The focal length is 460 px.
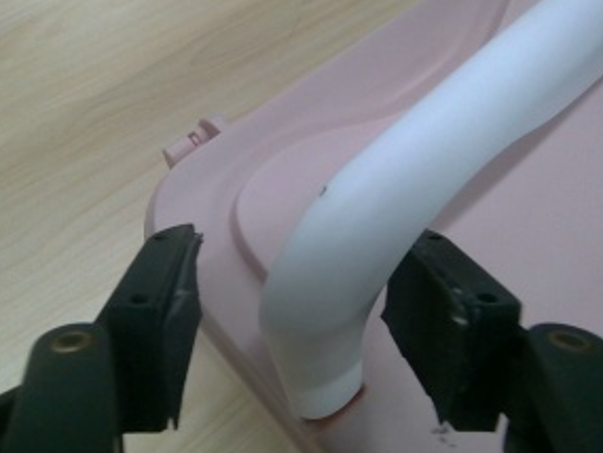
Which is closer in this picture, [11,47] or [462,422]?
[462,422]

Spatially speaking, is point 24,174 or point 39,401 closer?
point 39,401

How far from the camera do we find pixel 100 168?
272 mm

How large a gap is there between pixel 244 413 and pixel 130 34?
25.5 centimetres

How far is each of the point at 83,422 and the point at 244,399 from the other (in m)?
0.22

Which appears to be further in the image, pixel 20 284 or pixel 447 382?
pixel 20 284

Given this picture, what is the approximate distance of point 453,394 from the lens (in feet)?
0.25

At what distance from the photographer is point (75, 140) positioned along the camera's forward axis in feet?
0.89

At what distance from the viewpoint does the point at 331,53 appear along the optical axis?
33.8 centimetres

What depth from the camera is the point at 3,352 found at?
23.0 centimetres

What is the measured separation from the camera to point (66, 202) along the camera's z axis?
0.855 ft

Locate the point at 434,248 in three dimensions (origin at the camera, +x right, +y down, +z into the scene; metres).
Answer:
(0.025, 0.004, 0.090)

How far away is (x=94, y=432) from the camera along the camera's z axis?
0.160 ft

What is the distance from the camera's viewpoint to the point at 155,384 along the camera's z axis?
0.07 m

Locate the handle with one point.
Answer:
(439,155)

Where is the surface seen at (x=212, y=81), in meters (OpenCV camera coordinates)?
(-0.061, -0.098, 0.308)

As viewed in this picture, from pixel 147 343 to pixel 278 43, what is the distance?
29.9 cm

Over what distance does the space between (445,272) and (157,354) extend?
0.164 ft
